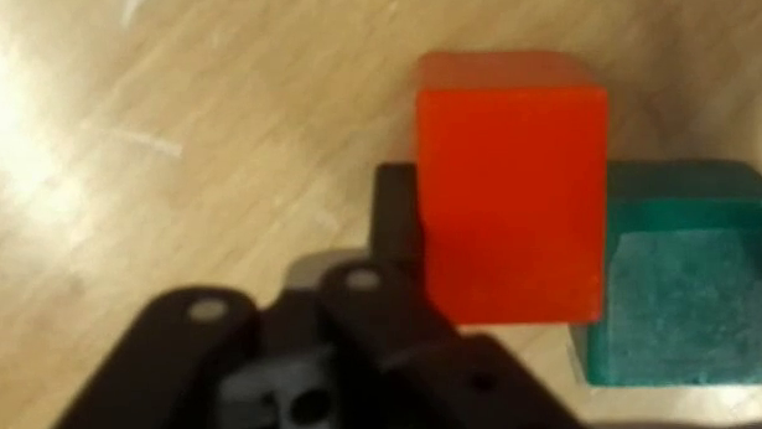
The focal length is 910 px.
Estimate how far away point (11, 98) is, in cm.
16.0
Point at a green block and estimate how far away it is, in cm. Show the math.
Position in the image: (688, 327)
Edge pixels: (672, 385), (688, 161)
Size in the image = sqrt((688 - 672)**2 + (385 - 161)**2) = 225 px
Real size ~ 3.8 cm
Distance = focal length * real size / size in the image = 910 * 3.8 / 225 = 15.4 cm
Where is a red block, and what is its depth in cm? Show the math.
Position in the image: (512, 108)
Edge pixels: (418, 187), (605, 187)
Size in the image = 605 - 418 = 187 px
Real size ~ 2.7 cm
Distance = focal length * real size / size in the image = 910 * 2.7 / 187 = 13.1 cm
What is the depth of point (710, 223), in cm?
14.4
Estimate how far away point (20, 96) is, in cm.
16.0
